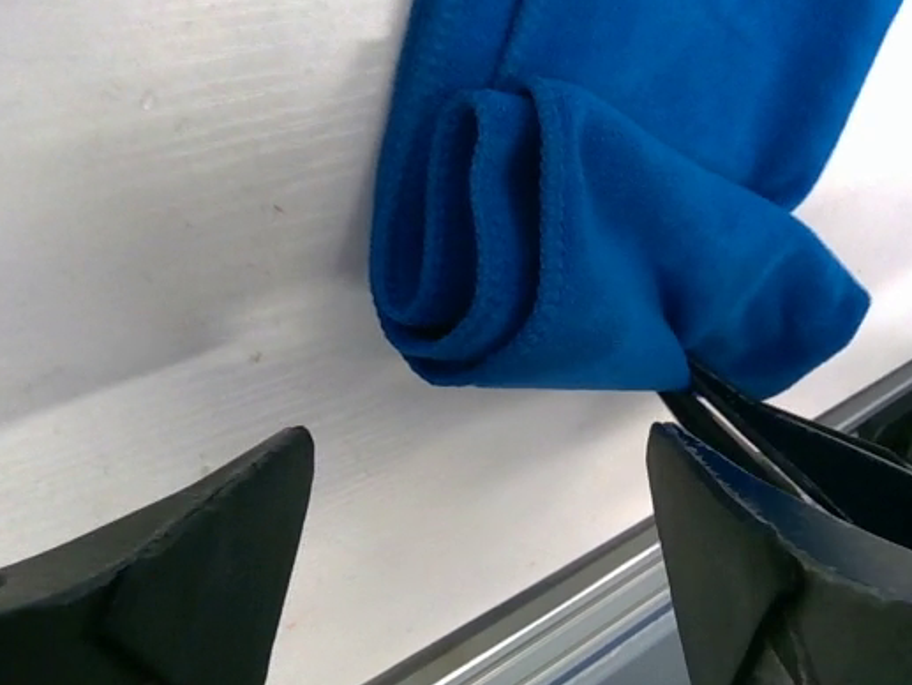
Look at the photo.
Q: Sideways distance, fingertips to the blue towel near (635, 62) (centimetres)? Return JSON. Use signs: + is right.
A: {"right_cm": 4.0}
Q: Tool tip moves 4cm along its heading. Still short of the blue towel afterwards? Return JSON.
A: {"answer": true}
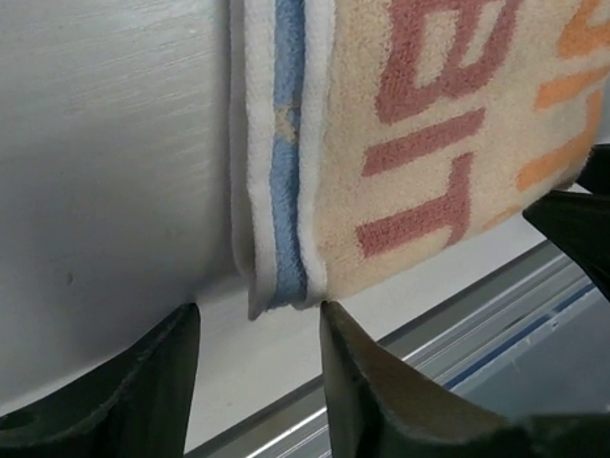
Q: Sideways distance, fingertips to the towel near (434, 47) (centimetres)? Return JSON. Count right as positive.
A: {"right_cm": 4.1}
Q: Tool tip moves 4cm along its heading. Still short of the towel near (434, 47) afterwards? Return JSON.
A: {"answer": false}
